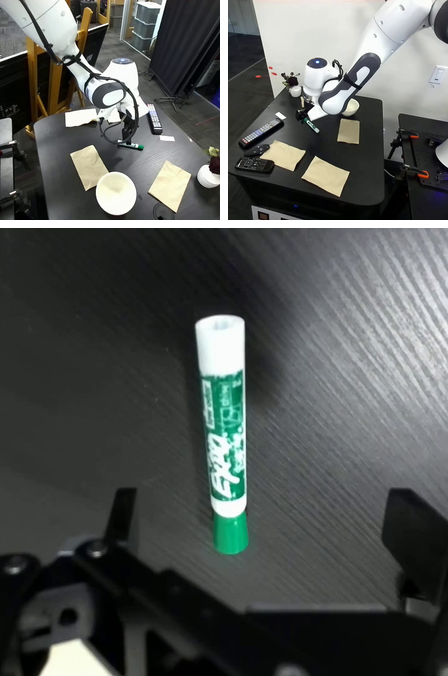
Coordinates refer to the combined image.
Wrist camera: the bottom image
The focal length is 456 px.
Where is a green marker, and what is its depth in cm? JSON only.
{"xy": [225, 434], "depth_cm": 18.7}
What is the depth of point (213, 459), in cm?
19.9
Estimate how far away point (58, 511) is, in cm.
23.7
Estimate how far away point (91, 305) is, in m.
0.178
